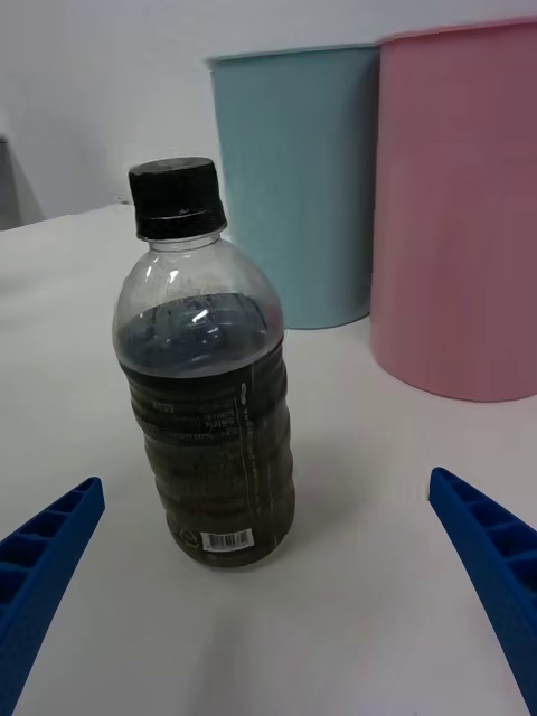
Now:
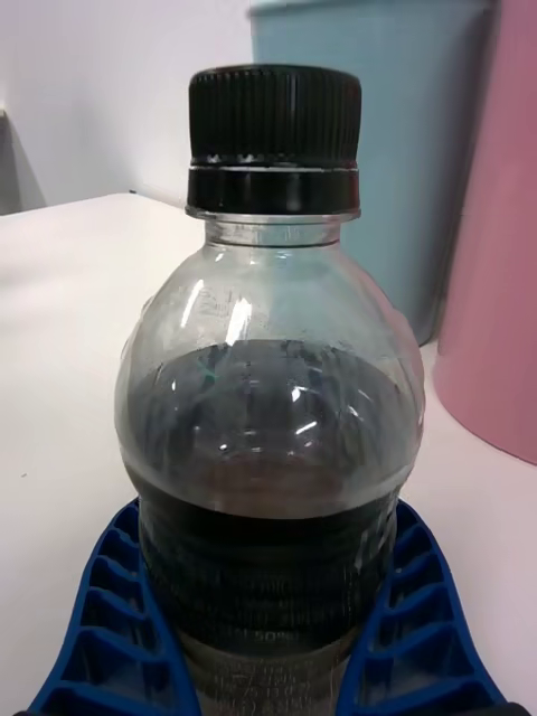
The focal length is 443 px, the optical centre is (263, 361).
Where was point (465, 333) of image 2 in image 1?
[383, 300]
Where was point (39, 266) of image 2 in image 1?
[44, 269]
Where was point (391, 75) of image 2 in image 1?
[312, 107]
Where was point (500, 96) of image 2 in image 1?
[386, 122]
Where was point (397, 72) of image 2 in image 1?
[317, 104]
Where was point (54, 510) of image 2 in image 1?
[70, 442]
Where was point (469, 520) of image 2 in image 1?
[380, 435]
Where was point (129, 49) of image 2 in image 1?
[117, 76]
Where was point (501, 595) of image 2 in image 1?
[395, 478]
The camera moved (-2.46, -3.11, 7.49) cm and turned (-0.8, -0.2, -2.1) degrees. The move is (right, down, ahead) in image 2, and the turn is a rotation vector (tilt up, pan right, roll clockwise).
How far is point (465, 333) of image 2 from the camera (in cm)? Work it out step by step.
Match in image 1: (383, 300)
Lens distortion: small
Without the rotation = (383, 300) rotated by (0.8, 0.2, 2.1) degrees = (387, 298)
Parallax in x = 387 - 465 = -78 px
Pixels from centre = 387 - 263 = 124 px
Depth = (focal length × move right - pixels from centre × move ahead) / parallax = (443 × (-2.46) - 124 × 7.49) / (-78) = (-1089.78 - 928.76) / (-78) = -2018.54 / (-78) = 25.9 cm
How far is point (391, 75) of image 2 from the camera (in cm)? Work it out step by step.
Match in image 1: (312, 107)
Lens distortion: small
Without the rotation = (312, 107) rotated by (0.8, 0.2, 2.1) degrees = (323, 101)
Parallax in x = 323 - 391 = -68 px
Pixels from centre = 323 - 263 = 60 px
Depth = (focal length × move right - pixels from centre × move ahead) / parallax = (443 × (-2.46) - 60 × 7.49) / (-68) = (-1089.78 - 449.4) / (-68) = -1539.18 / (-68) = 22.6 cm
